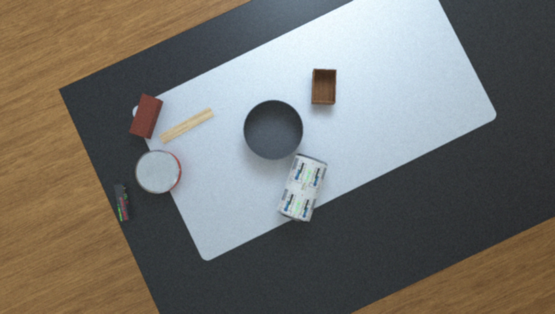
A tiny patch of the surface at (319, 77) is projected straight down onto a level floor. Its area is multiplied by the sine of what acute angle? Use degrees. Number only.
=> 90
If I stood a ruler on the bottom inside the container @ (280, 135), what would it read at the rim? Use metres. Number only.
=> 0.04
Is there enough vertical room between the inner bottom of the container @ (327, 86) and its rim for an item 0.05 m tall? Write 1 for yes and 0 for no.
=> 0
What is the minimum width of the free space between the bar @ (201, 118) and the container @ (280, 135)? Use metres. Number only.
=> 0.07
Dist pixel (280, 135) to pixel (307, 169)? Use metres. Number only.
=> 0.11
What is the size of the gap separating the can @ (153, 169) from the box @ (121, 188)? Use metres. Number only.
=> 0.03
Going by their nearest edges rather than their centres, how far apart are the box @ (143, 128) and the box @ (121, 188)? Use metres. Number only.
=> 0.10
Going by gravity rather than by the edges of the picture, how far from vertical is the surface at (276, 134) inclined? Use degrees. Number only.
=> 90
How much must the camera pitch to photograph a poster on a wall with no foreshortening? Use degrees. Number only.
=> 88
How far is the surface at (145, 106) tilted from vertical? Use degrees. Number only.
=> 90
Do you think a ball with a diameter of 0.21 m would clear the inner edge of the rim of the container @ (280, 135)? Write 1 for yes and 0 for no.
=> 0
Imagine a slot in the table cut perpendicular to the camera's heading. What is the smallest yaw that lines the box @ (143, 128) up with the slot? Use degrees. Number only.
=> 72
